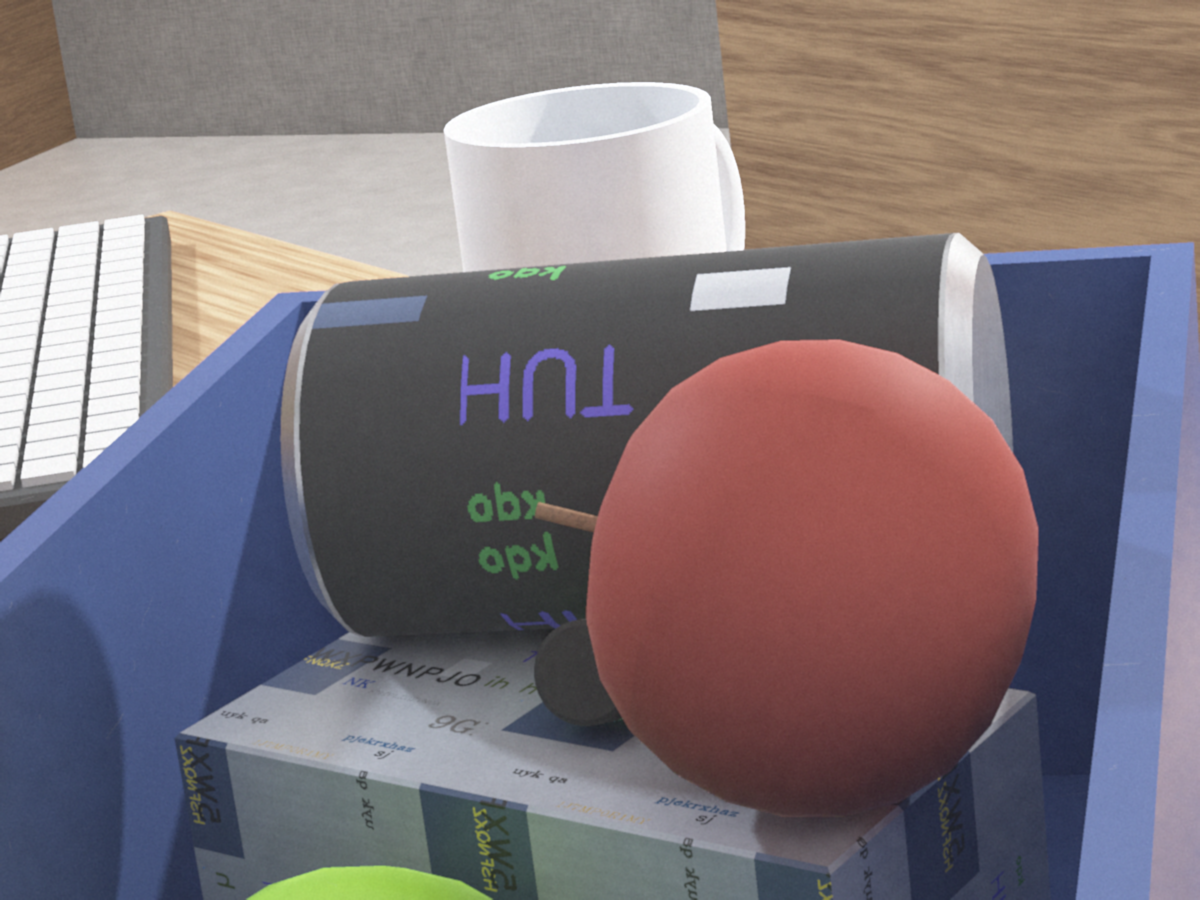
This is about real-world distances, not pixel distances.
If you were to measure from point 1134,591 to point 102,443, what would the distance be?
53.0 cm

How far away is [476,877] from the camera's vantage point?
1.510ft

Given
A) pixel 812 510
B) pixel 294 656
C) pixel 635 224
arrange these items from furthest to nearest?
pixel 635 224 > pixel 294 656 > pixel 812 510

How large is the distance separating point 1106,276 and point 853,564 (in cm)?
20.1

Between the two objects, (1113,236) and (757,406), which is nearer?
(757,406)

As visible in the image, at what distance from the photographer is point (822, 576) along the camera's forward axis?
392 millimetres

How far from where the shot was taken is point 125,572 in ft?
1.695

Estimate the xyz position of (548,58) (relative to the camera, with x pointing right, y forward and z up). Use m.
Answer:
(-0.086, 4.653, 0.650)

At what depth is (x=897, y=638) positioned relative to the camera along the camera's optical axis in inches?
15.53

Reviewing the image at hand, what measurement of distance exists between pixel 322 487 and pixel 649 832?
9.3cm

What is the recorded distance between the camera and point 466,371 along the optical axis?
48.3cm

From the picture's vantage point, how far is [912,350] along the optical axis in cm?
46.3

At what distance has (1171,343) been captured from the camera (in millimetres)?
515

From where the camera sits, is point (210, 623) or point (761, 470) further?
point (210, 623)

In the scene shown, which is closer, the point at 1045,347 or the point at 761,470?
the point at 761,470

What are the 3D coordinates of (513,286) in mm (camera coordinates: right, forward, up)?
(-15, 495, 29)

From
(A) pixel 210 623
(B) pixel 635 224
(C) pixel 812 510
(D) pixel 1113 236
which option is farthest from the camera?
(D) pixel 1113 236

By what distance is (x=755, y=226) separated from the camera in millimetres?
1458

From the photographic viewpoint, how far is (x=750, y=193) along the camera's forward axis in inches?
57.21

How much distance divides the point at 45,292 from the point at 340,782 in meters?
0.648

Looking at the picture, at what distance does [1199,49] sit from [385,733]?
77.9cm

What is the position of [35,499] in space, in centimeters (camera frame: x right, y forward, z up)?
(-17.1, 85.0, -1.5)

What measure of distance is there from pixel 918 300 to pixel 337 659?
0.424 feet
